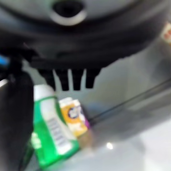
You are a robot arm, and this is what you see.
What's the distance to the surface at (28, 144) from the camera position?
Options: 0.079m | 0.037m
0.079m
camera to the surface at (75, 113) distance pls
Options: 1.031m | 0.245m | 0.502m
0.245m
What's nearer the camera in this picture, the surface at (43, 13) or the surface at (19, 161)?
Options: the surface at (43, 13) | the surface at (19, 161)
the surface at (43, 13)
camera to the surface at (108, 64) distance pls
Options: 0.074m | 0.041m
0.074m
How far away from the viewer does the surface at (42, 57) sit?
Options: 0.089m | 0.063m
0.063m
